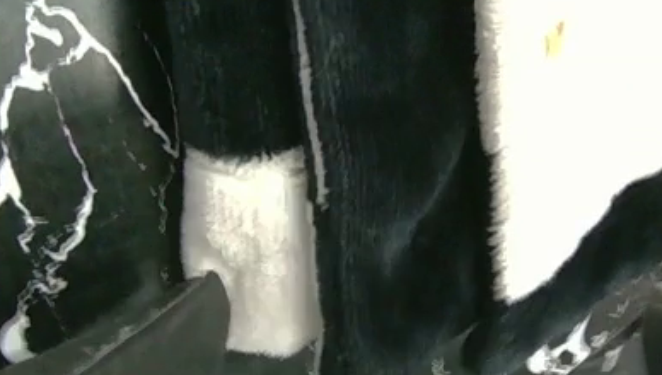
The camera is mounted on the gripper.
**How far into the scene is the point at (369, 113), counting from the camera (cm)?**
About 14.2 centimeters.

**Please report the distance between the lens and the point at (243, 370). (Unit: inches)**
About 7.4 inches.

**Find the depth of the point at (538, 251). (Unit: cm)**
About 17.8 centimeters.

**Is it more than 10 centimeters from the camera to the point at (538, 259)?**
Yes.

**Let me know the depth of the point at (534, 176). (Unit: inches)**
About 6.5 inches.

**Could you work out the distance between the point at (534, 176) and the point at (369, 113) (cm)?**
About 4.8 centimeters.

